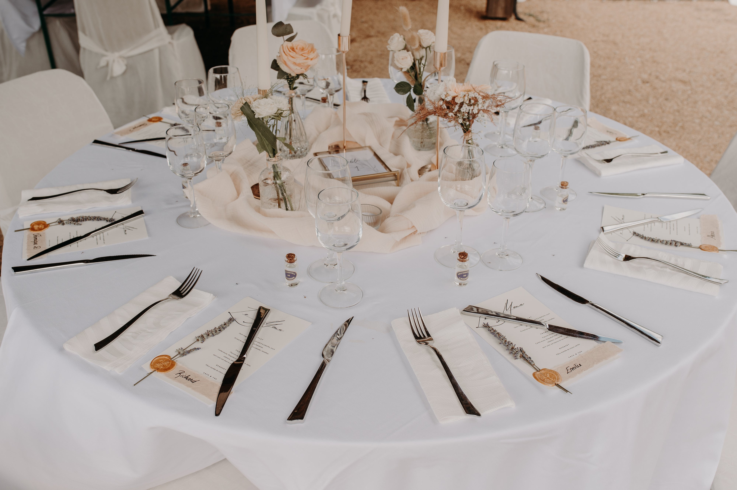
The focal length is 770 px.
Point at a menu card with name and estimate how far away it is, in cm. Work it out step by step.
Position in the image: (228, 349)
Edges: (164, 380), (296, 317)
Apparent size = √((296 − 164)² + (380 − 317)²) = 146 px
Actual size ≈ 19.8 cm
Distance from the camera = focal length × actual size ÷ apparent size = 770 × 19.8 ÷ 146 = 104.4 cm
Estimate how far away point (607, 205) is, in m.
1.365
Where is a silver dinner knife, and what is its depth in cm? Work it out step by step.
Position in the image: (538, 325)
Edges: (464, 309), (621, 342)
Apparent size = √((621 − 464)² + (342 − 309)²) = 160 px
Actual size ≈ 22.4 cm
Distance from the camera = focal length × actual size ÷ apparent size = 770 × 22.4 ÷ 160 = 107.8 cm
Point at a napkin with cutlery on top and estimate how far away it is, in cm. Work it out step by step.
Position in the image: (138, 330)
Edges: (80, 356), (204, 292)
Apparent size = √((204 − 80)² + (356 − 292)²) = 140 px
Actual size ≈ 19.3 cm
Distance from the camera = focal length × actual size ÷ apparent size = 770 × 19.3 ÷ 140 = 106.2 cm
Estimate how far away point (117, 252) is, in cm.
123.3
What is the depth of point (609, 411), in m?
0.961
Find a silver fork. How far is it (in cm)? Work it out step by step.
Position in the image: (629, 258)
Edges: (596, 242), (727, 281)
Apparent size = √((727 − 596)² + (281 − 242)²) = 137 px
Actual size ≈ 21.2 cm
Distance from the camera = focal length × actual size ÷ apparent size = 770 × 21.2 ÷ 137 = 119.2 cm
